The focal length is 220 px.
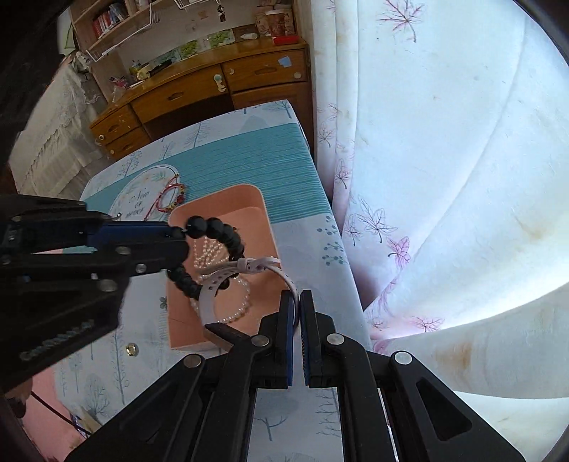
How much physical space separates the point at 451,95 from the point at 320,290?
254 mm

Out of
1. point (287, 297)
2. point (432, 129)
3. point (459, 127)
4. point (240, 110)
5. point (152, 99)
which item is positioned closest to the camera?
point (287, 297)

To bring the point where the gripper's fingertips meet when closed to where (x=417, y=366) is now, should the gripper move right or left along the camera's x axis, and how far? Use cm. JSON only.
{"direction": "right", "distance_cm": 4.2}

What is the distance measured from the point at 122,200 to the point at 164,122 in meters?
0.747

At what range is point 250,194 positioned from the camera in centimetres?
27.4

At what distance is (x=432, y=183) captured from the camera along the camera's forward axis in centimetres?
22.3

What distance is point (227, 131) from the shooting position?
41.1cm

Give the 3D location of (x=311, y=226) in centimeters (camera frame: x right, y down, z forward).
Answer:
(2.2, -2.2, 27.4)

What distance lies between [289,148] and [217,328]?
323mm

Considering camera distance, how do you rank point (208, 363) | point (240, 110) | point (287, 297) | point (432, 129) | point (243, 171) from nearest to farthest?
point (208, 363)
point (287, 297)
point (432, 129)
point (243, 171)
point (240, 110)

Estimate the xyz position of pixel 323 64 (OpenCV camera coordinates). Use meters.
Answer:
(0.083, -0.499, 0.447)

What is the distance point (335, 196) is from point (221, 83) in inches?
27.66

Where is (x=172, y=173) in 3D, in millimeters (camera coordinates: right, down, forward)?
(-243, -140, 370)

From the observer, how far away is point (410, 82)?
6.44 inches

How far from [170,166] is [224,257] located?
0.276 m

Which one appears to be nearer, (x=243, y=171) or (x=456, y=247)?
(x=456, y=247)

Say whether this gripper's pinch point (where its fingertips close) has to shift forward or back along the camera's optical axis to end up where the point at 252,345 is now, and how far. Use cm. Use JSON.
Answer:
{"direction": "back", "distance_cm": 5.6}

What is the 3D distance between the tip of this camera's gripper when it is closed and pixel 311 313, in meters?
0.033

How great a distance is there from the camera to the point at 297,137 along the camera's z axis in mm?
366

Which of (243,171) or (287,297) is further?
(243,171)

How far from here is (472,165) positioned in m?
0.152

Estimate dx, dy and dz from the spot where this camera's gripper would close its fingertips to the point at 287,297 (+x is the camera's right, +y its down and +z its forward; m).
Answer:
(-0.004, -0.008, -0.016)

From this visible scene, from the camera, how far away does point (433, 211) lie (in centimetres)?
24.7

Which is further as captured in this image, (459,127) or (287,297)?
(459,127)

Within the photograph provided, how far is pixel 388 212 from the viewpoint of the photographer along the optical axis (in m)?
0.352

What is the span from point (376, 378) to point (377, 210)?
35.3cm

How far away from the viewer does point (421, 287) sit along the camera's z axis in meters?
0.215
